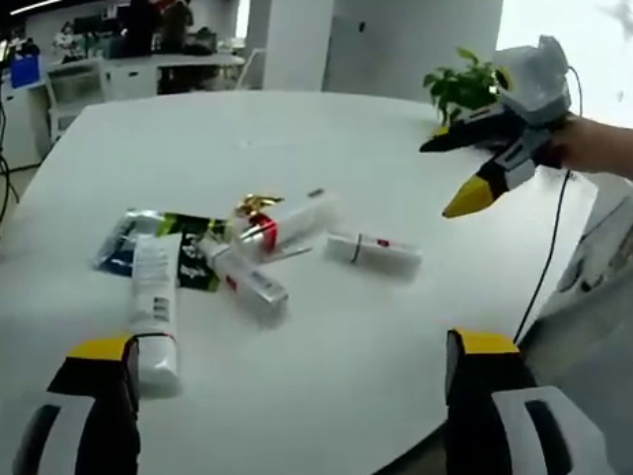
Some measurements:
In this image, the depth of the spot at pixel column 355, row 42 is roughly 2.96 meters.
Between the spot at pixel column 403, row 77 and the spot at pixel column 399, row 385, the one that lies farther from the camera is the spot at pixel column 403, row 77.
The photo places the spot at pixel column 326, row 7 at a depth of 2.34 meters.
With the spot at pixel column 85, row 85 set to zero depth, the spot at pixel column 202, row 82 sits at 1.18 meters.
